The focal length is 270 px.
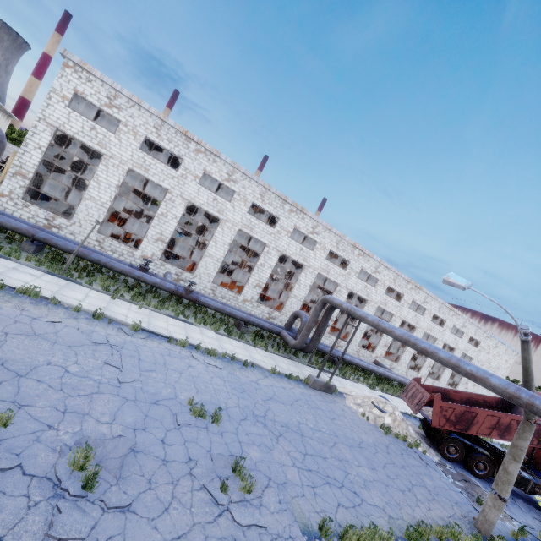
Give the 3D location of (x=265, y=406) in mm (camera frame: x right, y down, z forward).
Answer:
(-225, 5560, 11086)

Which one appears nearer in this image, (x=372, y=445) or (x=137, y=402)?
(x=137, y=402)

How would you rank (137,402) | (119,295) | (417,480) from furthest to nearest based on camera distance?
(119,295) → (417,480) → (137,402)

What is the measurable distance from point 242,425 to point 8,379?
254 inches

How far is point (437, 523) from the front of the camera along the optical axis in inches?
361

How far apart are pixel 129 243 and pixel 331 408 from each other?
803 inches

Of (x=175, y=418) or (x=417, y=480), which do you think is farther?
(x=417, y=480)

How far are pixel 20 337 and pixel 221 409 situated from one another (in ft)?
21.3

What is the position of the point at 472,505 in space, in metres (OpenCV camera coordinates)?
(8.59, 10.00, 11.53)

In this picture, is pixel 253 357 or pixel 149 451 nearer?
pixel 149 451

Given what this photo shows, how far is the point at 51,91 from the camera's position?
16812 millimetres

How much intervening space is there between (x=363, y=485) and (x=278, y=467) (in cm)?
345

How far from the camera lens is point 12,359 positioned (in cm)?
698

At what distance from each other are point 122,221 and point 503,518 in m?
36.4

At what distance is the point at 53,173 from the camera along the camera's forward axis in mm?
22094

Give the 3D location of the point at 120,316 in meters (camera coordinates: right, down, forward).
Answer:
(-6.93, 2.13, 12.50)

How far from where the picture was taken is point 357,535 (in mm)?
6914

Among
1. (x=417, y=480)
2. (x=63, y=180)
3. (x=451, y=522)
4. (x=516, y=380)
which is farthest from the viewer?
(x=516, y=380)

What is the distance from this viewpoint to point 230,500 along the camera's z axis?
20.3ft

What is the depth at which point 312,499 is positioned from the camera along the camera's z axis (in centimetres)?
744

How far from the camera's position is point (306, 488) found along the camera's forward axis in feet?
25.4

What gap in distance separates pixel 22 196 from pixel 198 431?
19.3 m

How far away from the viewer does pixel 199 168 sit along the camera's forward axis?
20.8 meters
